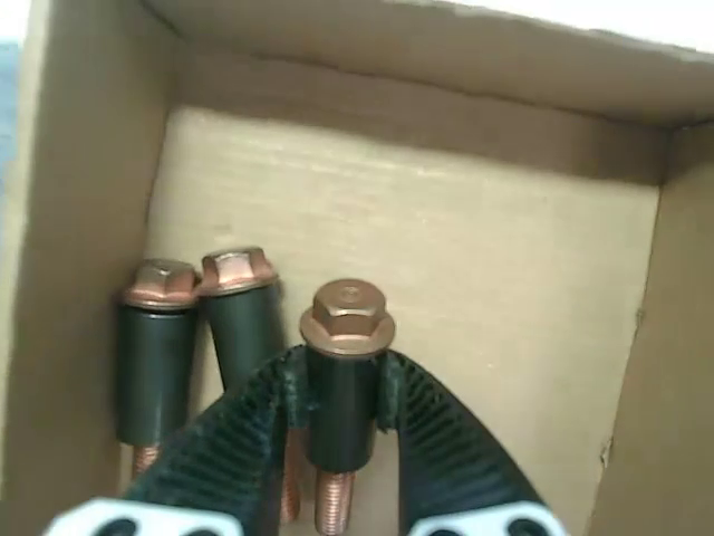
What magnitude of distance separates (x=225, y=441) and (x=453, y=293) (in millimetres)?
83

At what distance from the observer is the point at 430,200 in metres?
0.148

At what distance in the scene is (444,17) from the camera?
0.100m

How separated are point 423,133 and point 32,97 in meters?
0.095

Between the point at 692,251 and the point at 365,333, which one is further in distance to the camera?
the point at 692,251

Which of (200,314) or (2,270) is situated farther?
(200,314)

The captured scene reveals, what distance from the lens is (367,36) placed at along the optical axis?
0.113m

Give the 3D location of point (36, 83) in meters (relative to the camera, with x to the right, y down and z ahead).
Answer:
(-0.057, -0.031, 0.085)

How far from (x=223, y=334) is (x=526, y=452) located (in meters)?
0.098

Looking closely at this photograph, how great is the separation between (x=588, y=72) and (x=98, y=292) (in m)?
0.122

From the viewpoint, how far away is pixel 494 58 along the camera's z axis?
4.54 inches

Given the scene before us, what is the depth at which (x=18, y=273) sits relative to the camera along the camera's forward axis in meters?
0.088

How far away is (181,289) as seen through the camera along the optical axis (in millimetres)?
128

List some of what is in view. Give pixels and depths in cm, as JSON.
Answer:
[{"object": "assembled bolt", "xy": [348, 319], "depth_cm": 10.8}]

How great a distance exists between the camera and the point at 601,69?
0.368 ft

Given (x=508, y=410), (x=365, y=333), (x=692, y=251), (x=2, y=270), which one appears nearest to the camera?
(x=2, y=270)

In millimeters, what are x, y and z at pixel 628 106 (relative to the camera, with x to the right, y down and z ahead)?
(68, -43, 133)

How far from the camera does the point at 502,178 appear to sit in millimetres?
149
